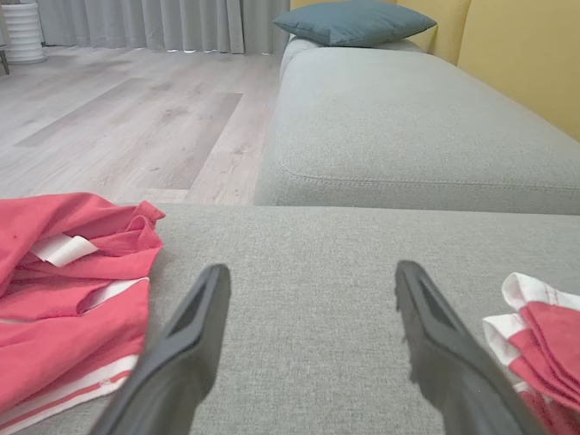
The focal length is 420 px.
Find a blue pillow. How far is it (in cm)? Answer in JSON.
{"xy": [354, 21], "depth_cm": 153.9}
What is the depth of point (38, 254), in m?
0.280
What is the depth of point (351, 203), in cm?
58.1
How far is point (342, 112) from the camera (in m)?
0.742
